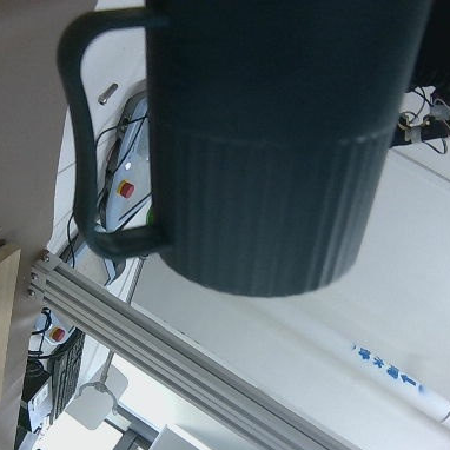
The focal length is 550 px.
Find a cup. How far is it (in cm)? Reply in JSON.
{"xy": [280, 143], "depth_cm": 14.6}
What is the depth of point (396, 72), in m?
0.14
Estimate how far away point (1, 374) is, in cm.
74.3
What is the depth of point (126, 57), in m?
0.81
